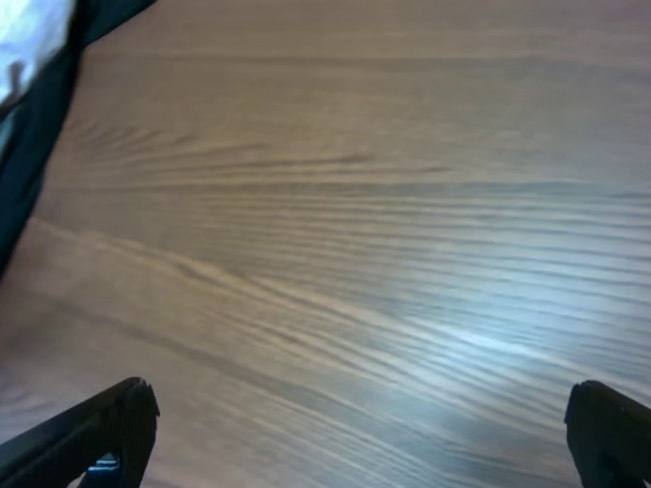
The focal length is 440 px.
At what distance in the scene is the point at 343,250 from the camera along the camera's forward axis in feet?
1.160

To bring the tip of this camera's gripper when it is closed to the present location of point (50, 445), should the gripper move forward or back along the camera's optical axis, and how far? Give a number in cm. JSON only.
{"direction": "back", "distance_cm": 2.7}

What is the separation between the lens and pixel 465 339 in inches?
11.81

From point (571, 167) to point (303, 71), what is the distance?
253 mm

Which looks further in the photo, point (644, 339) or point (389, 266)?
point (389, 266)

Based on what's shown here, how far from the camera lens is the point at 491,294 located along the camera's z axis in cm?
30.0

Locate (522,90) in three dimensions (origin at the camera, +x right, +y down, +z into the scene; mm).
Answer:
(153, -119, 328)

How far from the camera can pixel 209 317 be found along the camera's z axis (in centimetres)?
38.8

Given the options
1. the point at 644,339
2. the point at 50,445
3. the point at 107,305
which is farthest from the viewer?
the point at 107,305

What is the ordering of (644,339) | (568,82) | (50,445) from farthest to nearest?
(568,82), (644,339), (50,445)

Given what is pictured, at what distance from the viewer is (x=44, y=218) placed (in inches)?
19.91

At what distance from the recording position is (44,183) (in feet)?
1.710

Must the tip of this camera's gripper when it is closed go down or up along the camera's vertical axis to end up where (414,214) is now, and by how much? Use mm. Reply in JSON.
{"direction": "up", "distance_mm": 57}

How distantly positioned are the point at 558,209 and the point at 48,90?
1.817 ft

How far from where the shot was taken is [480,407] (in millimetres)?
285

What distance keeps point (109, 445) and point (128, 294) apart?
379mm

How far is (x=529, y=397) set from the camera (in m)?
0.275

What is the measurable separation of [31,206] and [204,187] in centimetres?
22.9

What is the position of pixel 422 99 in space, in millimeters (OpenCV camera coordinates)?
(81, -120, 360)

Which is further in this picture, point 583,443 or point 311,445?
point 311,445

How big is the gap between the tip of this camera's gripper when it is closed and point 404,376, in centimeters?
22.9

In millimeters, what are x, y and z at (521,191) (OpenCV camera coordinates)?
(143, -38, 309)

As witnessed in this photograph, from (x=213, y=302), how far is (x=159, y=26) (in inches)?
13.34

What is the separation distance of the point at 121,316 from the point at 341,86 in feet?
0.969

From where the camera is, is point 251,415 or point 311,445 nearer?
point 311,445

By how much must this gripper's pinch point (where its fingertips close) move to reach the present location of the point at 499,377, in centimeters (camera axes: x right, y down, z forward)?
(10.9, 5.5, 19.0)

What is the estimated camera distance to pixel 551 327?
28.0cm
